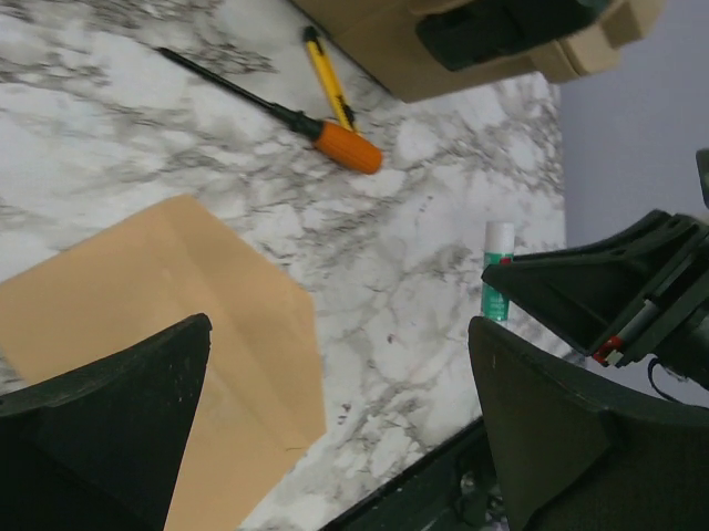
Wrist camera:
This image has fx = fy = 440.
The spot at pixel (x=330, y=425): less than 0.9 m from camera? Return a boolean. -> True
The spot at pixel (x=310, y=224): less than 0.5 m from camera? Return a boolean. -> True
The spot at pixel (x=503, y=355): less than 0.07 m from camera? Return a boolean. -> False
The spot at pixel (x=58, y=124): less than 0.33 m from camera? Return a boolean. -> True
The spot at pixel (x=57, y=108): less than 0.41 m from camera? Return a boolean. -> True
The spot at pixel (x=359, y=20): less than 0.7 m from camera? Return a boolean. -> True
